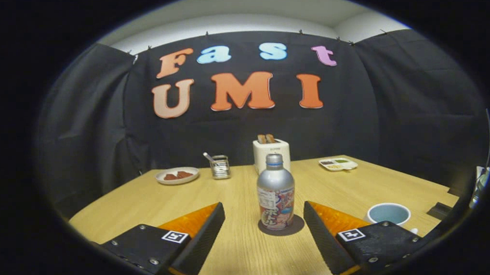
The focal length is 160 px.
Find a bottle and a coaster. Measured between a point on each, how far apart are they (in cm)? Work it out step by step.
Bottle: pixel (275, 193), depth ≈ 22.5 cm
Coaster: pixel (299, 224), depth ≈ 26.0 cm
Difference in the image plane ≈ 10.1 cm
Depth difference = 26.0 − 22.5 = 3.5 cm
Distance = √(difference in the image plane² + depth difference²) = √(10.1² + 3.5²) = 10.7 cm
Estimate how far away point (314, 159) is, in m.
0.754
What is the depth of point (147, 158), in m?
0.752
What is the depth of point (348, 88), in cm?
72.4
